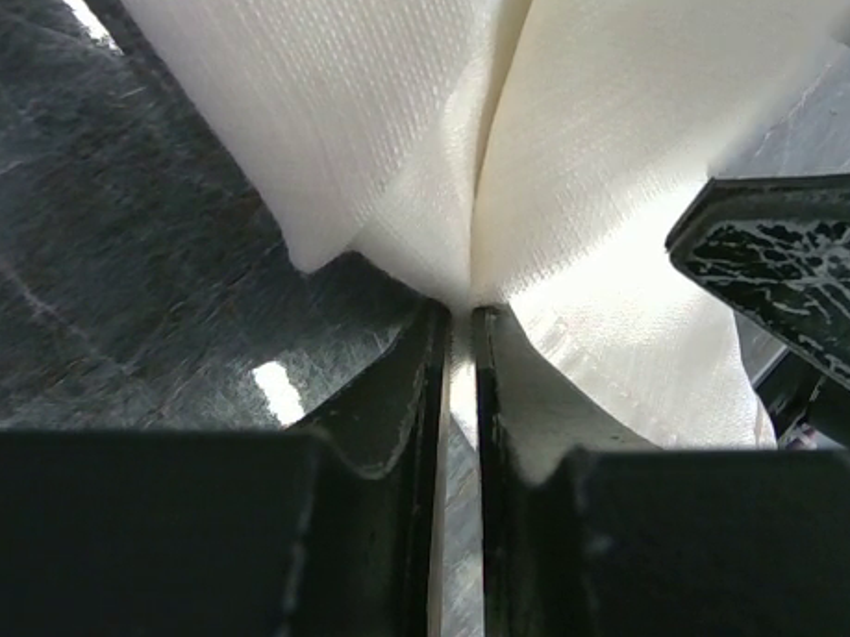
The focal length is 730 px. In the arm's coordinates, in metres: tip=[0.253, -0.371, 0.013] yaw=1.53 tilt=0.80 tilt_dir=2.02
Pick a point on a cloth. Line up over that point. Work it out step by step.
Cloth: pixel (478, 10)
Where the gripper would land: (441, 292)
Gap right in the image ≈ -0.012 m (as if seen from straight overhead; perspective puts the point's pixel right of the landing spot)
Gap up in the image ≈ 0.067 m
Image right, in the arm's axes = (cos(yaw), sin(yaw)) = (cos(1.53), sin(1.53)) = (0.041, 0.999)
Image up, in the arm's axes = (-sin(yaw), cos(yaw)) = (-0.999, 0.041)
Move = gap right · image right + gap up · image up = -0.012 · (0.041, 0.999) + 0.067 · (-0.999, 0.041) = (-0.067, -0.009) m
Goal = tip + move = (0.253, -0.371) + (-0.067, -0.009) = (0.186, -0.380) m
Distance to move = √((-0.067)² + (-0.009)²) = 0.068 m
Already lined up (within 0.02 m)? 0.068 ≥ 0.02, so no
